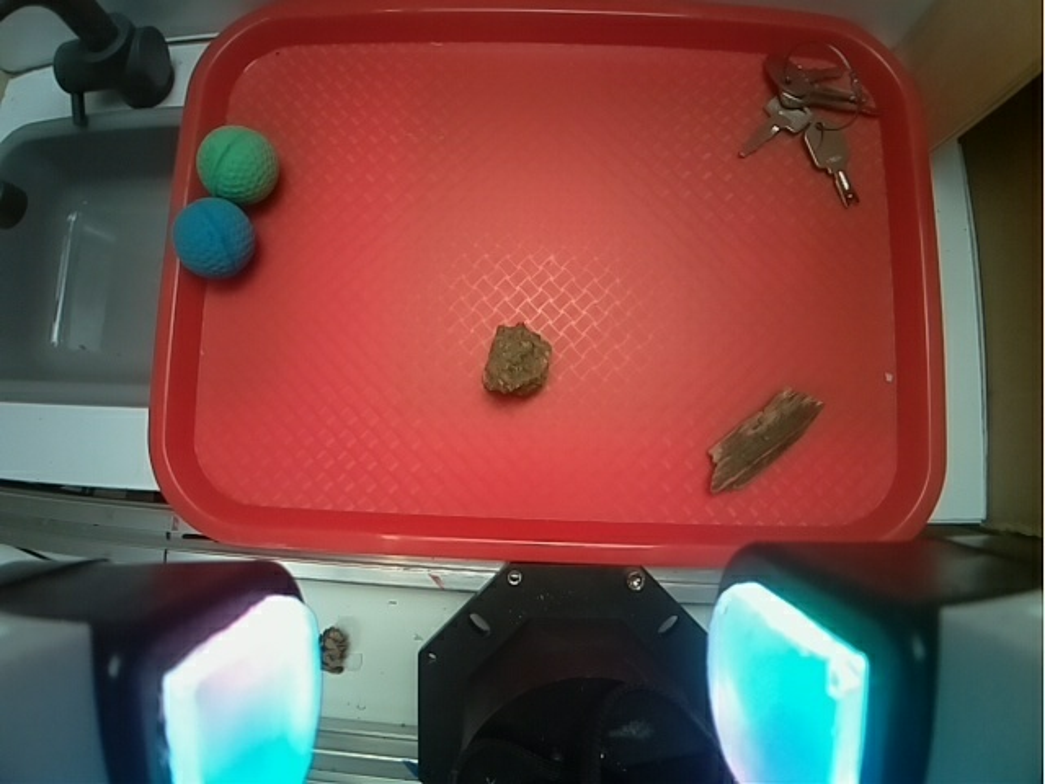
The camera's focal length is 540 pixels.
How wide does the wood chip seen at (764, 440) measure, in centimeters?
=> about 2.7 cm
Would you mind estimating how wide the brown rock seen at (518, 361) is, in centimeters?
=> about 3.2 cm
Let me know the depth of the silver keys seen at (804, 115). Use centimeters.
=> about 29.4 cm
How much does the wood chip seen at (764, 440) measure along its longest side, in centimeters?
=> about 6.9 cm
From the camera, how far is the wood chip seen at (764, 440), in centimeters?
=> about 27.7 cm
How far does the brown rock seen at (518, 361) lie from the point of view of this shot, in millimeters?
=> about 281 mm
